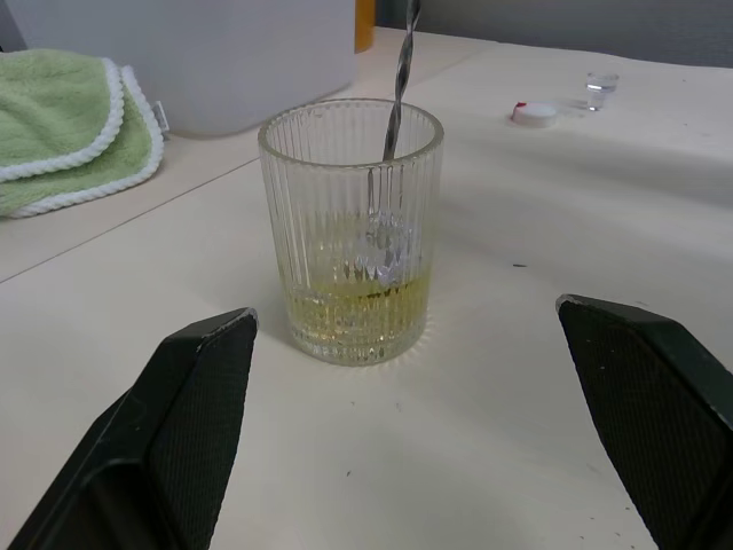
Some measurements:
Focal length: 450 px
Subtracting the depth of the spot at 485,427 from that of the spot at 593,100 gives 0.26 meters.
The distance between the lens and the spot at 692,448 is 0.06 meters.
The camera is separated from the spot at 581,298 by 0.10 meters.
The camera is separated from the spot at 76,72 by 0.33 meters.
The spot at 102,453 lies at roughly 0.06 meters from the camera.
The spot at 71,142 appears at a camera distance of 0.31 meters.
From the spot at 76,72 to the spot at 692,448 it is 0.41 meters.
